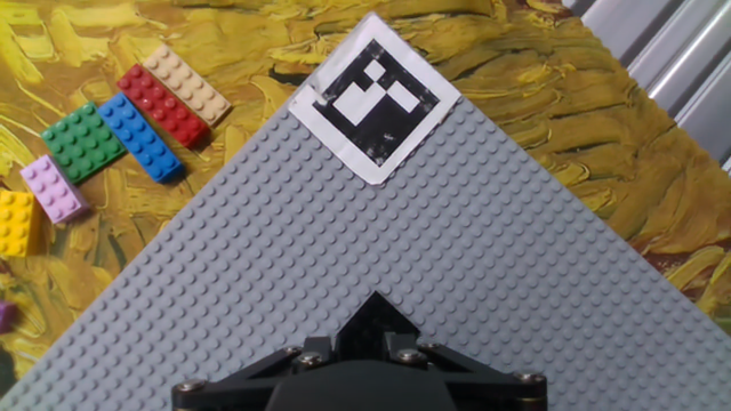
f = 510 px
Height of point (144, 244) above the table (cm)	0.0
